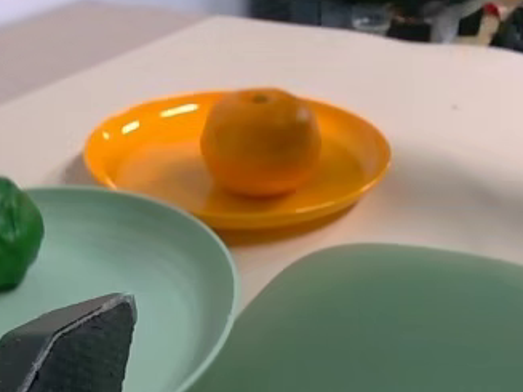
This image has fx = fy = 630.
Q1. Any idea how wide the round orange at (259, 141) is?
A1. 7.2 cm.

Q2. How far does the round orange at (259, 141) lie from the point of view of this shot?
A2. 35.7 cm.

